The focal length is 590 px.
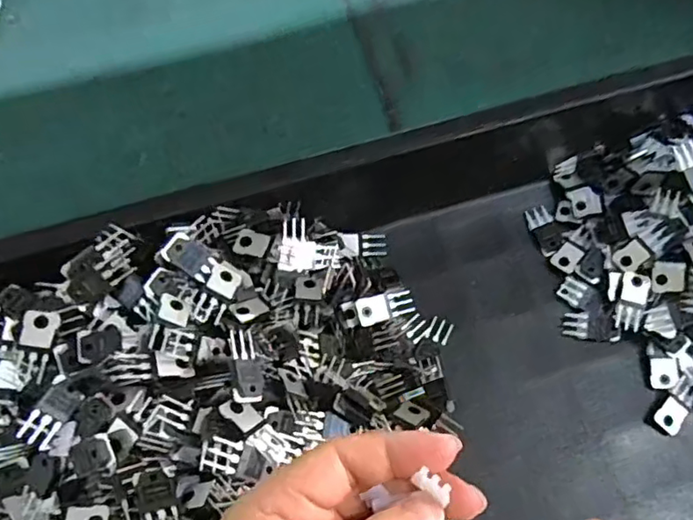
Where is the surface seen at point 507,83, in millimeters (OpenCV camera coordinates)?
(121, -130, 442)

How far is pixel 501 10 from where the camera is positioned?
1.517 ft

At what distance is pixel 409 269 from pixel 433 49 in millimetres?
192

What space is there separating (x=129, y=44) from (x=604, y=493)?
475 mm

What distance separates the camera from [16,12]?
0.50 metres

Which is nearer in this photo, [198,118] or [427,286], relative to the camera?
[427,286]

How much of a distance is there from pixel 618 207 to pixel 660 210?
2.6 cm

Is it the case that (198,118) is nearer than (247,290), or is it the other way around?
(247,290)

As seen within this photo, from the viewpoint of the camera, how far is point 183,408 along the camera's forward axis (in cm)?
27.7

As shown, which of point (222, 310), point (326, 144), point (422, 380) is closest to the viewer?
point (222, 310)

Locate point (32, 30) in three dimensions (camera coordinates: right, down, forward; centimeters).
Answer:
(-24.3, -17.7, 49.7)

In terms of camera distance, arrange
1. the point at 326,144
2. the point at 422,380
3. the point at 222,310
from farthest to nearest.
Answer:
the point at 326,144 → the point at 422,380 → the point at 222,310

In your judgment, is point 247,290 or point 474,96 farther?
point 474,96

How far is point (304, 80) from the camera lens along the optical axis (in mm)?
454

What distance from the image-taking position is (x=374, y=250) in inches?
14.72

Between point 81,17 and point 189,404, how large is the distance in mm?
373

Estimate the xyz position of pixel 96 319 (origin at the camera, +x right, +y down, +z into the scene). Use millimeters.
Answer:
(-124, 31, 305)

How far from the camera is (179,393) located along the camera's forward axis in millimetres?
282

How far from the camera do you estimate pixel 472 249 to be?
37.4 centimetres

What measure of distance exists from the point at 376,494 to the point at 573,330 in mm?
187

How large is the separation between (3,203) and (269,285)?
8.13 inches

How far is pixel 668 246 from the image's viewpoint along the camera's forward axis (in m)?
0.33

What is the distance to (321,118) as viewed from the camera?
44.3cm
